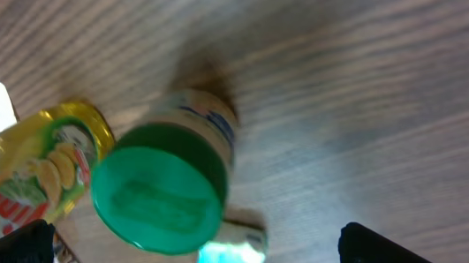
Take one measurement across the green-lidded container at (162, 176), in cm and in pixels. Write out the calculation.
Physical span ~ 5.8 cm
Edges: (105, 158), (228, 181)
Span in the image = sqrt((228 - 105)**2 + (181 - 158)**2) = 125 px
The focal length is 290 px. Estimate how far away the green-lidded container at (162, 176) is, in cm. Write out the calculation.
Depth = focal length * physical span / span in the image = 290 * 5.8 / 125 = 13.5 cm
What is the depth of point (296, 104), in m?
0.185
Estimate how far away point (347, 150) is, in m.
0.192
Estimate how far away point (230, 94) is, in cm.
19.2
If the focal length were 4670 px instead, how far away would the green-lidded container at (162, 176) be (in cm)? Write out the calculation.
Depth = focal length * physical span / span in the image = 4670 * 5.8 / 125 = 216.7 cm
